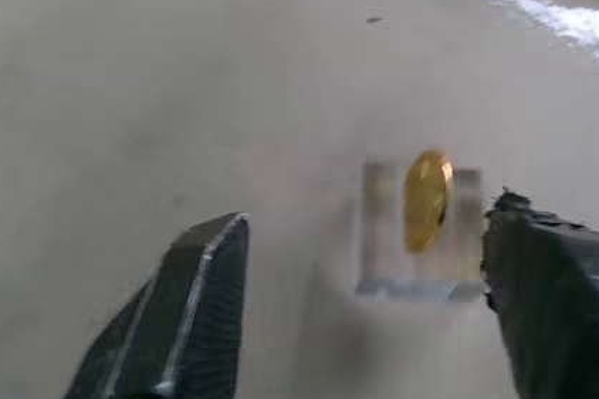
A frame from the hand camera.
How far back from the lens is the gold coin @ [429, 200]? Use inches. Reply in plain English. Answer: Relative to the camera, the gold coin @ [429, 200] sits at a depth of 4.6 in.
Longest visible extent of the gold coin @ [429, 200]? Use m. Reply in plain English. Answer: At its longest, the gold coin @ [429, 200] measures roughly 0.021 m.
